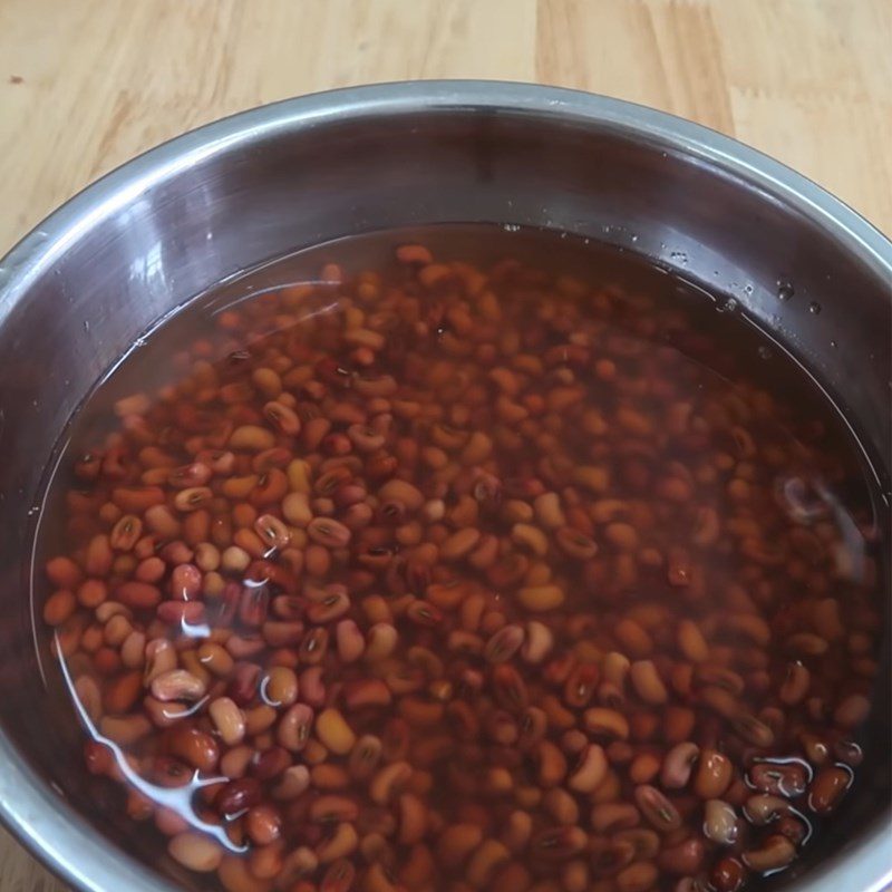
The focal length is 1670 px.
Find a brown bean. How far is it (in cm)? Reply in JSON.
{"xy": [771, 854], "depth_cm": 31.5}
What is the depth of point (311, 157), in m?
0.392
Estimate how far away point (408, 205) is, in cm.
41.2
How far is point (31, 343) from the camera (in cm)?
35.6
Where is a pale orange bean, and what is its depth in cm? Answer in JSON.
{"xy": [177, 686], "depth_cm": 33.2}
